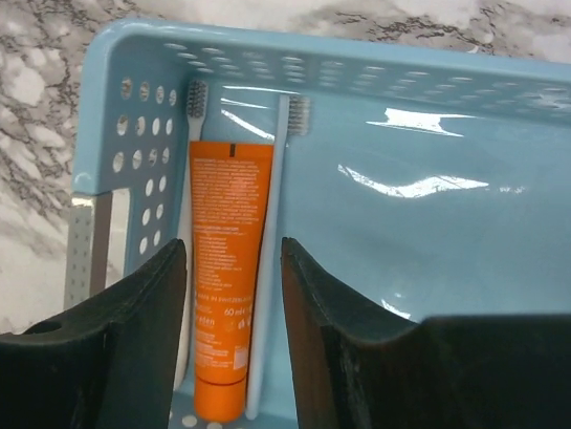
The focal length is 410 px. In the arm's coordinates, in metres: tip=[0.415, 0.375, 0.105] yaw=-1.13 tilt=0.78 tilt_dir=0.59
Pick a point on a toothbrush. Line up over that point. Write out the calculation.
Toothbrush: pixel (293, 108)
Going straight down, the gripper lands at: (258, 219)
Error right in the image: about 0.018 m
Error up in the image: about 0.058 m
Image right, in the arm's axes = (cos(yaw), sin(yaw)) = (cos(-1.13), sin(-1.13)) = (0.427, -0.904)
Image up, in the arm's axes = (-sin(yaw), cos(yaw)) = (0.904, 0.427)
Move = error right * image right + error up * image up = 0.018 * (0.427, -0.904) + 0.058 * (0.904, 0.427) = (0.060, 0.008) m
New position = tip + move = (0.415, 0.375) + (0.060, 0.008) = (0.475, 0.383) m
Distance to move = sqrt(0.060^2 + 0.008^2) = 0.061 m
Lined up before the move (within 0.02 m)? 0.061 >= 0.02, so no
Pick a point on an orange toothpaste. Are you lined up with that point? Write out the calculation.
Orange toothpaste: pixel (228, 171)
Going straight down, the gripper lands at: (258, 219)
Error right in the image: about -0.016 m
Error up in the image: about 0.025 m
Image right, in the arm's axes = (cos(yaw), sin(yaw)) = (cos(-1.13), sin(-1.13)) = (0.427, -0.904)
Image up, in the arm's axes = (-sin(yaw), cos(yaw)) = (0.904, 0.427)
Move = error right * image right + error up * image up = -0.016 * (0.427, -0.904) + 0.025 * (0.904, 0.427) = (0.016, 0.025) m
New position = tip + move = (0.415, 0.375) + (0.016, 0.025) = (0.431, 0.400) m
Distance to move = sqrt(0.016^2 + 0.025^2) = 0.030 m
Lined up (within 0.02 m)? 0.030 >= 0.02, so no
